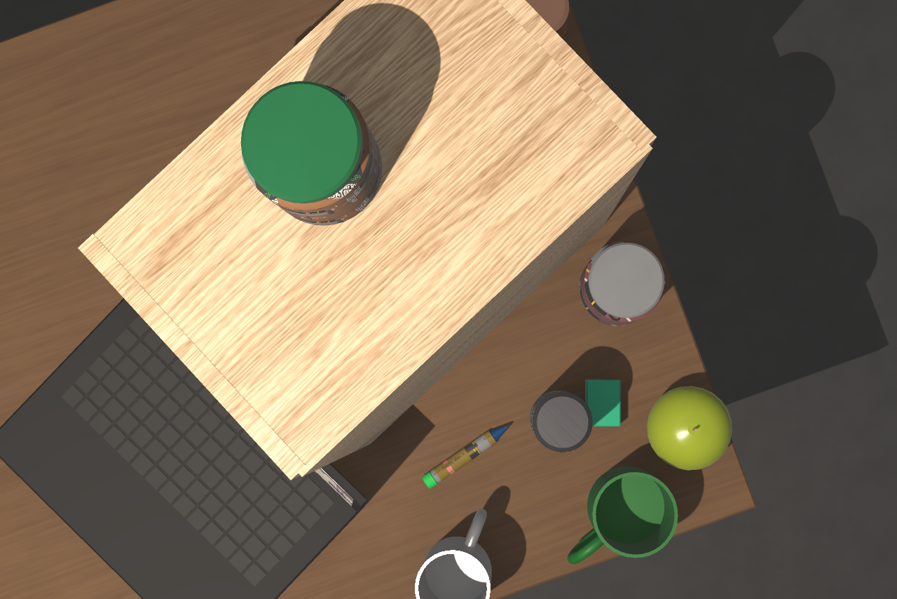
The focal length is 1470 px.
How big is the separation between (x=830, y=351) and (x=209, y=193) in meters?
1.389

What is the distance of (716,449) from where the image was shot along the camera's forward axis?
134.7 centimetres

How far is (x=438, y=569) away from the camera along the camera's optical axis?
1.409 m

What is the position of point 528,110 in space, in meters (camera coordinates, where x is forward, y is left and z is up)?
(0.952, -0.052, 0.123)

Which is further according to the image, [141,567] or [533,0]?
[141,567]

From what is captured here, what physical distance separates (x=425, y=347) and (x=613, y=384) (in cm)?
47.6

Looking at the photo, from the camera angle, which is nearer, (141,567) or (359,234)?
(359,234)

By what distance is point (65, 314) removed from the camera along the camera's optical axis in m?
1.440

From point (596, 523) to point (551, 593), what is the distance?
84.7 cm

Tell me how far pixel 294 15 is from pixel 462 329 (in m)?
0.586

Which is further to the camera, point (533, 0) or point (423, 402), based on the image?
point (423, 402)

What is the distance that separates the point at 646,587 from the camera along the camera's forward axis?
2.132 m

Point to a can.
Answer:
[560, 421]

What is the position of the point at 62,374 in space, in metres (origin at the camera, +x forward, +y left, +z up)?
(1.425, 0.375, -0.073)

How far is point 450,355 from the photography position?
46.06 inches

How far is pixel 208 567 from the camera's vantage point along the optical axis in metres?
1.410

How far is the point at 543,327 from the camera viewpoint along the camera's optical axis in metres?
1.421

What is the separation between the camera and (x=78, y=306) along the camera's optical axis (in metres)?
1.440

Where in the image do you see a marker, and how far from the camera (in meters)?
[463, 456], 1.403 meters
